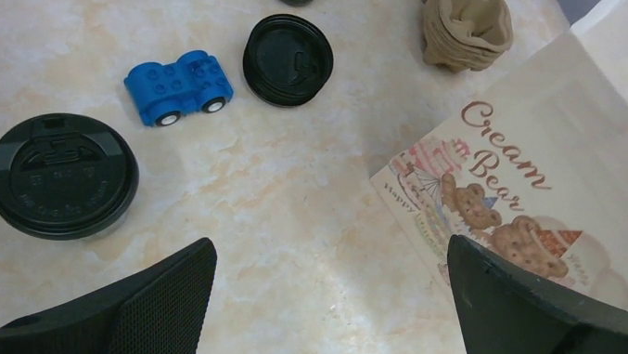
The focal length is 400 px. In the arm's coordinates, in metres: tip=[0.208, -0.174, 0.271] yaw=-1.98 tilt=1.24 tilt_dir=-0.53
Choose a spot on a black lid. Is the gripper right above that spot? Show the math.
Black lid: at (60, 169)
Where the gripper would land: (237, 301)
Offset right in the picture ≈ -0.137 m
Offset up in the picture ≈ 0.072 m
Picture right, in the arm's axes = (cos(yaw), sin(yaw)) = (cos(-1.98), sin(-1.98)) = (-0.398, -0.917)
Picture up, in the arm's axes = (-sin(yaw), cos(yaw)) = (0.917, -0.398)
Move = offset right × picture right + offset up × picture up = -0.137 × (-0.398, -0.917) + 0.072 × (0.917, -0.398) = (0.121, 0.097) m
Target = tip + move = (0.208, -0.174) + (0.121, 0.097) = (0.329, -0.077) m
Distance to move = √(0.121² + 0.097²) = 0.155 m
Lined up (within 0.02 m)? 0.155 ≥ 0.02, so no
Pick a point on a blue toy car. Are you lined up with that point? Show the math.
Blue toy car: at (184, 86)
Where the gripper would land: (237, 301)
Offset right in the picture ≈ -0.072 m
Offset up in the picture ≈ 0.194 m
Picture right, in the arm's axes = (cos(yaw), sin(yaw)) = (cos(-1.98), sin(-1.98)) = (-0.398, -0.917)
Picture up, in the arm's axes = (-sin(yaw), cos(yaw)) = (0.917, -0.398)
Move = offset right × picture right + offset up × picture up = -0.072 × (-0.398, -0.917) + 0.194 × (0.917, -0.398) = (0.207, -0.011) m
Target = tip + move = (0.208, -0.174) + (0.207, -0.011) = (0.415, -0.185) m
Distance to move = √(0.207² + (-0.011)²) = 0.207 m
Lined up (within 0.02 m)? 0.207 ≥ 0.02, so no
